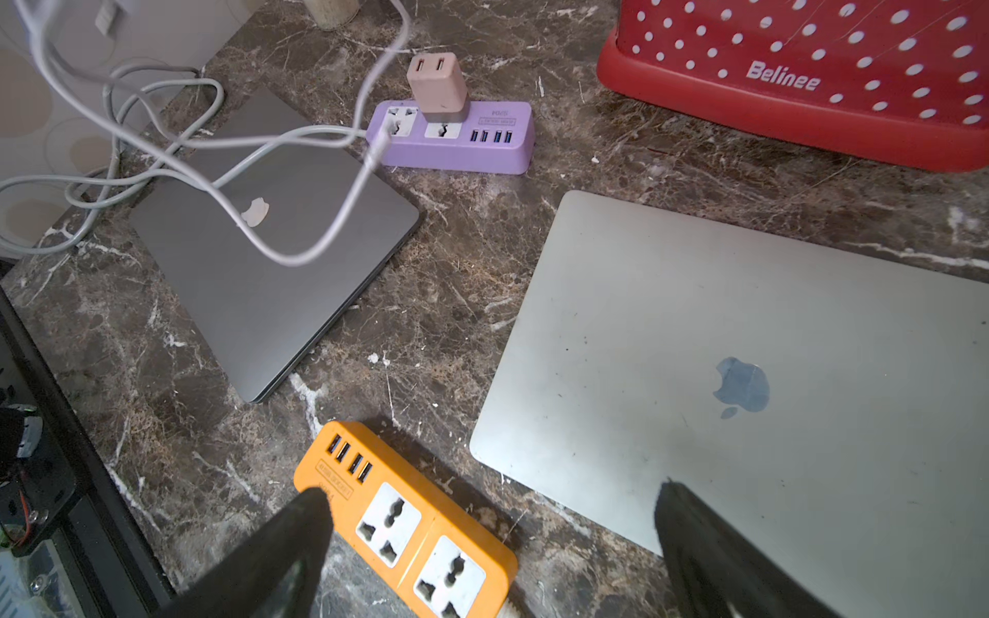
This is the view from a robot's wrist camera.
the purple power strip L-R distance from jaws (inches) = left 0.2
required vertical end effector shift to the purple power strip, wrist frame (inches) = up 2.8
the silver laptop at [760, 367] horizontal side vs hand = right
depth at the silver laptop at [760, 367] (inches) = 8.6
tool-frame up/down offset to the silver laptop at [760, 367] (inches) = down 1.7
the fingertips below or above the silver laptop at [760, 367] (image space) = below
